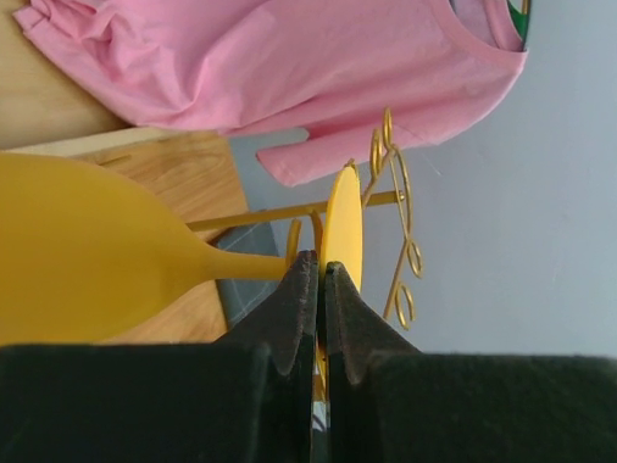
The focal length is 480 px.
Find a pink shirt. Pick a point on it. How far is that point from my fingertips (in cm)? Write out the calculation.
Where the fingertips would meet: at (320, 263), depth ≈ 14.9 cm
Pink shirt: at (231, 20), depth ≈ 60.0 cm
Ahead = object depth − fingertip depth = 60.0 − 14.9 = 45.1 cm
Right of the fingertips ≈ -11.6 cm
Down from the fingertips ≈ -25.1 cm
Straight-line distance = √(ahead² + right² + down²) = √(45.1² + (-11.6)² + (-25.1)²) = 52.9 cm
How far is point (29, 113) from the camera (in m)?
0.451
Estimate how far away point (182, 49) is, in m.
0.591
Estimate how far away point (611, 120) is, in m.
0.684
